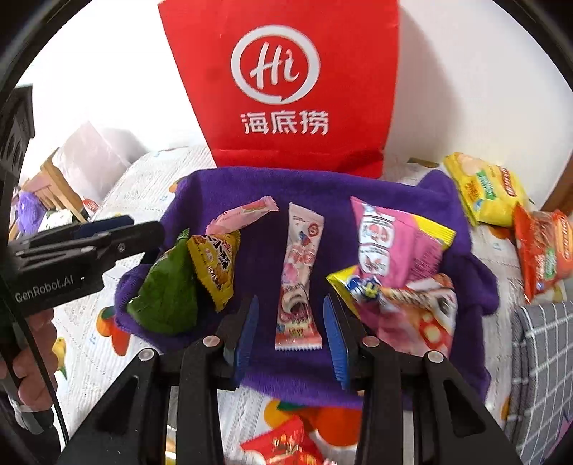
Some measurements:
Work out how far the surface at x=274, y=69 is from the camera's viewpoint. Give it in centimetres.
Somewhere near 15.6 cm.
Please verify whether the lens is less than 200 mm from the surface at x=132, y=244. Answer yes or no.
yes
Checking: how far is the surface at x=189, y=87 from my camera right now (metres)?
The depth is 0.182 m.
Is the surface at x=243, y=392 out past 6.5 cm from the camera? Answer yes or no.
yes
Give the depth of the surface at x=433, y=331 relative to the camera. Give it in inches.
About 4.0 in.
